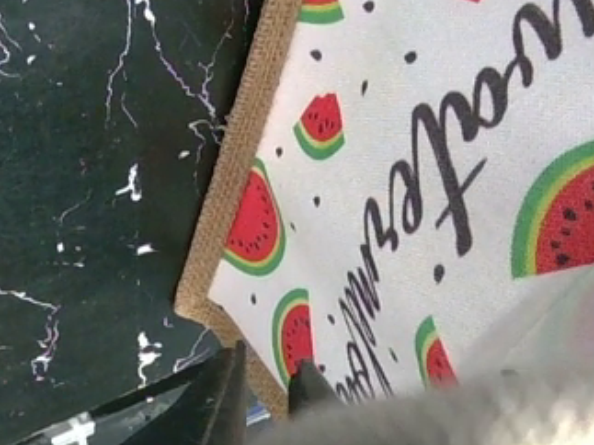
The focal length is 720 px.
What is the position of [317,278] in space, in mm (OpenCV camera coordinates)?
(6, 18, 223)

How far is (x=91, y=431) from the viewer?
336 millimetres

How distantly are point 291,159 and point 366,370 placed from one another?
0.227ft

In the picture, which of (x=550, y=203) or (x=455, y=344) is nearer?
(x=550, y=203)

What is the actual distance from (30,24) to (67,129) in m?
0.035

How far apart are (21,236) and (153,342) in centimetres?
10.1

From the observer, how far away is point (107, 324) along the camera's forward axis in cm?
27.8

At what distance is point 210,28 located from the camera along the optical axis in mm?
207

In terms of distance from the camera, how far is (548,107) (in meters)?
0.146

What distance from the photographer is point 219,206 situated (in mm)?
258

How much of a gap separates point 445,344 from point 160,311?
6.07 inches

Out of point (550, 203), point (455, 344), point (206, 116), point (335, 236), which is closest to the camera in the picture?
point (550, 203)

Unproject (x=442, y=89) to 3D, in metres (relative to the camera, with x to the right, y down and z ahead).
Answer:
(0.033, -0.030, 0.168)

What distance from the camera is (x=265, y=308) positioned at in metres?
0.260

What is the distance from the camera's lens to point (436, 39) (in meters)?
0.169

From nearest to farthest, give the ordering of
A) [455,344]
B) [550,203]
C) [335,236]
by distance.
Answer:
[550,203]
[455,344]
[335,236]

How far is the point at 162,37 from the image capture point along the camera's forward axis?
200mm

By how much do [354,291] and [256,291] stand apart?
6.8cm

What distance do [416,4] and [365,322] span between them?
8.4 centimetres

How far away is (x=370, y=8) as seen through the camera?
18.8 cm

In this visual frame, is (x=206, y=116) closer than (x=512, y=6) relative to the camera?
No

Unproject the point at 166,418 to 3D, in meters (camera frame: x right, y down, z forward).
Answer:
(-0.018, 0.028, 0.099)
